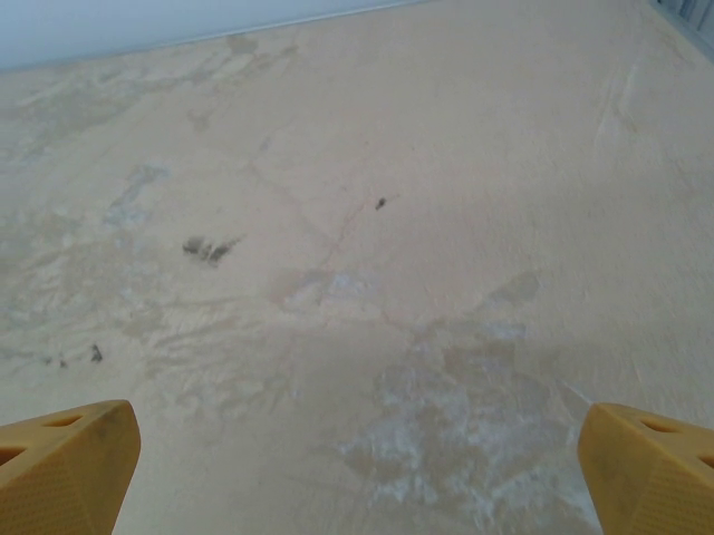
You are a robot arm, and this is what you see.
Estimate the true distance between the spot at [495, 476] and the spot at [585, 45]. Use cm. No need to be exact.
~31 centimetres.
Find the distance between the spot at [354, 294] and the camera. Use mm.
~210 millimetres.
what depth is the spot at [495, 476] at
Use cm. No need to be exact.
~15 centimetres.
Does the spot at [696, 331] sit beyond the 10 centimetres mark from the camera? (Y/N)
Y.
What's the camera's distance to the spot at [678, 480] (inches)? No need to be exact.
~3 inches.
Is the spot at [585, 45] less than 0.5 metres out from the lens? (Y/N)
Y.
